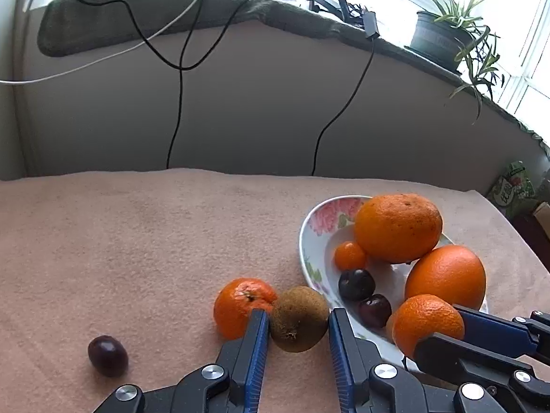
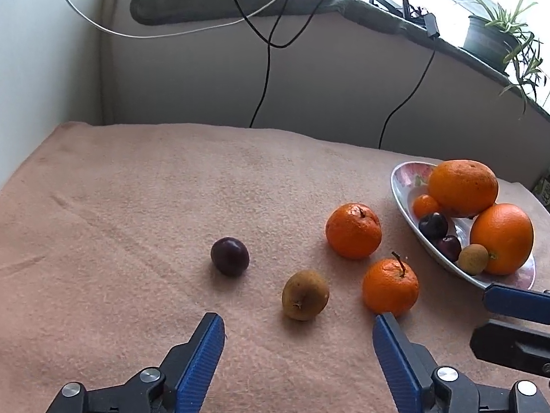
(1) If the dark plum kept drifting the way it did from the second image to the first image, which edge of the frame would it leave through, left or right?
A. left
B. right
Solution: A. left
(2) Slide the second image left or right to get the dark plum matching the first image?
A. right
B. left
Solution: B. left
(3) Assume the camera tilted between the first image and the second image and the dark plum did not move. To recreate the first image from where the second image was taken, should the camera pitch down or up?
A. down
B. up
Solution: B. up
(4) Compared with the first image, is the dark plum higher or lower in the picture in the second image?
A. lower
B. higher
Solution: B. higher
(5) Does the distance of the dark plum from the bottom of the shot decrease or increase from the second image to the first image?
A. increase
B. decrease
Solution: B. decrease
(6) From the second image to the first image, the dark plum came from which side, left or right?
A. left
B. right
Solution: B. right
